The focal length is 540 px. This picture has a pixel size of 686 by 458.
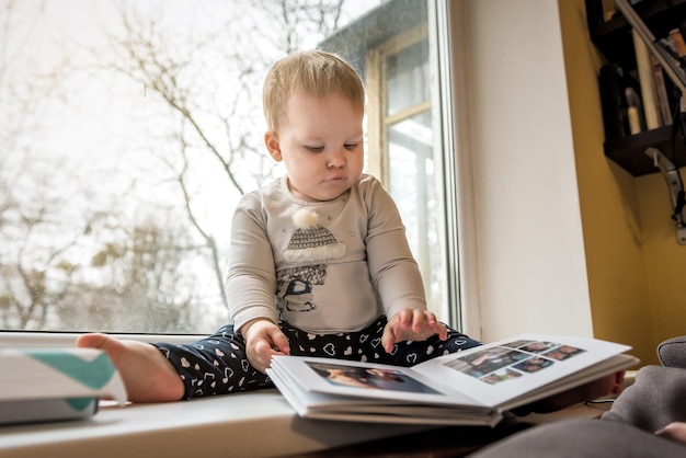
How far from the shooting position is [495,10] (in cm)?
149

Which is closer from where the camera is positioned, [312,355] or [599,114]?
[312,355]

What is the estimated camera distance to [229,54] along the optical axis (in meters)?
1.13

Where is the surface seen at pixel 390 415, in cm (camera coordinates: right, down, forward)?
(4, 17, 50)

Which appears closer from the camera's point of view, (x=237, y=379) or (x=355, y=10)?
(x=237, y=379)

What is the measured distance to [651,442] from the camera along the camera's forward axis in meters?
0.37

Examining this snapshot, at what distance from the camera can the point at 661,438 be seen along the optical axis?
38 centimetres

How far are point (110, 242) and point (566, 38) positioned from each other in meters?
1.15

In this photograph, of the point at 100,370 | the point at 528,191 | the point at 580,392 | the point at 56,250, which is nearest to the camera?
the point at 100,370

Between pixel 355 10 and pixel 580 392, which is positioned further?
pixel 355 10

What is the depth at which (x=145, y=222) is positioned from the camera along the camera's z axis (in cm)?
96

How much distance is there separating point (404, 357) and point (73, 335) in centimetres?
52

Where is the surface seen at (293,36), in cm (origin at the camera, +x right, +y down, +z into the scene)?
(-11, -44, 124)

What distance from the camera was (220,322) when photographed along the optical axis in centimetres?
104

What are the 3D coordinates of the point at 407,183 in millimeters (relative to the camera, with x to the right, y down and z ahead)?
(166, -118, 1403)

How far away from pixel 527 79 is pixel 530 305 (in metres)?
0.57

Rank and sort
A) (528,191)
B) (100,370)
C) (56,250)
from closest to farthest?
1. (100,370)
2. (56,250)
3. (528,191)

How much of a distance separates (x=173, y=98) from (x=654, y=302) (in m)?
1.37

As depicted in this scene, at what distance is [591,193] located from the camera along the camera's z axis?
1.31 metres

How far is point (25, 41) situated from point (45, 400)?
2.20ft

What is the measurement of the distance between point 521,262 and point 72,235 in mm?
993

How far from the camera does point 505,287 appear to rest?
1.36 meters

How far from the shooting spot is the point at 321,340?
0.88m
